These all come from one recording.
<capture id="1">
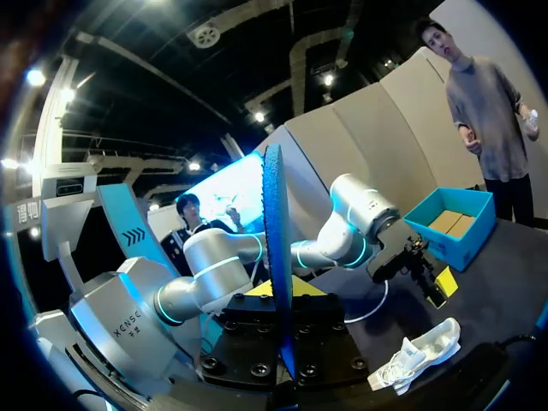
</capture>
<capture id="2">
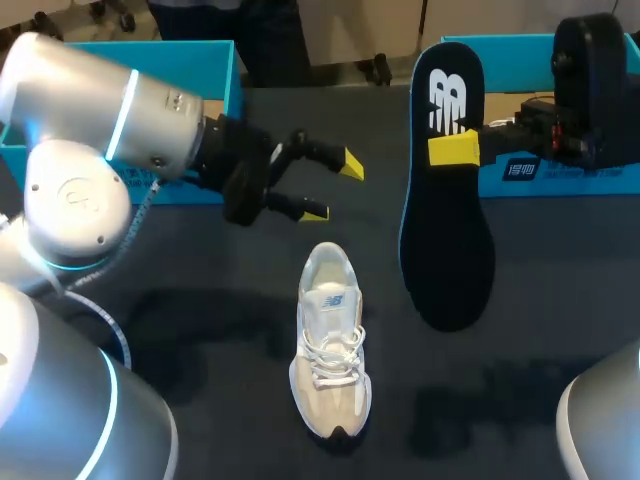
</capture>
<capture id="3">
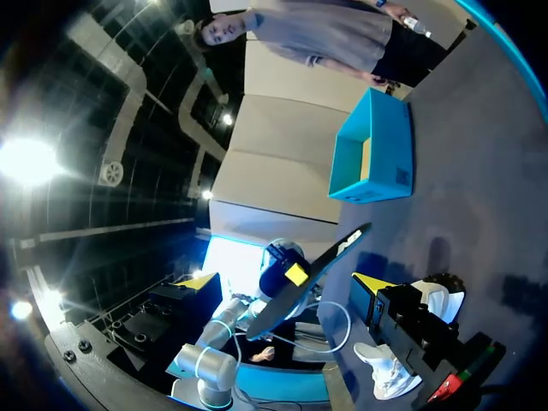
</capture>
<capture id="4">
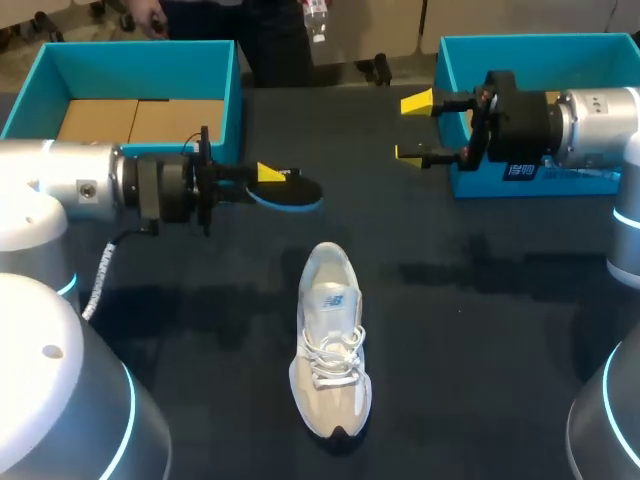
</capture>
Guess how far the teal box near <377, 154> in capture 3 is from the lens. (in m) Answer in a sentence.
It's about 0.38 m away.
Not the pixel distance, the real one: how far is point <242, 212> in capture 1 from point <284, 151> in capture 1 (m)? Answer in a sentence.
It comes to 0.79 m.
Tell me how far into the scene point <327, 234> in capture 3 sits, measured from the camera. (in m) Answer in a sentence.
Its depth is about 1.97 m.
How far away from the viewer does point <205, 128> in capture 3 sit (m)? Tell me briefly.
About 4.86 m.
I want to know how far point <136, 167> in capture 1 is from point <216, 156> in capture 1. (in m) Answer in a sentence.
It's about 2.83 m.
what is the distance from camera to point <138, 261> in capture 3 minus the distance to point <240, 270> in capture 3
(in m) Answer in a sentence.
My estimate is 1.59 m.
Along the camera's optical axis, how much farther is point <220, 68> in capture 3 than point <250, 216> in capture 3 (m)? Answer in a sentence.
That's about 2.02 m.
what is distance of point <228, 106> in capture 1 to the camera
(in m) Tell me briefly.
Approximately 4.42 m.
